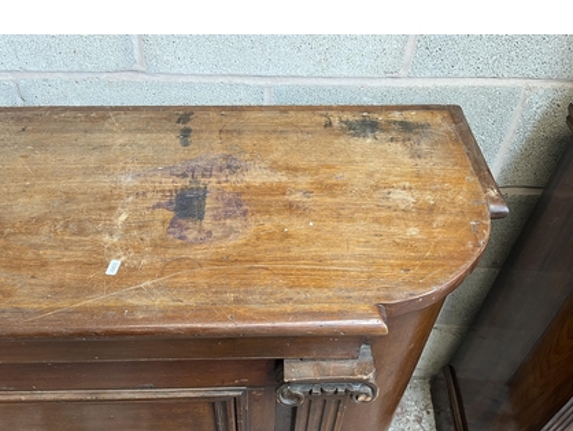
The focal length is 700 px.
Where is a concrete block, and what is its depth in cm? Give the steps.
Pixel: (277, 54)
Opposite edges: (145, 54), (403, 54)
Apparent span = 403 − 145 = 258 px
Actual span ≈ 44.2 cm
Depth = focal length × actual span / apparent span = 700 × 44.2 / 258 = 119.9 cm
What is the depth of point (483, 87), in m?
1.238
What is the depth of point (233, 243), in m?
1.007
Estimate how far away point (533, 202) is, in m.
1.388
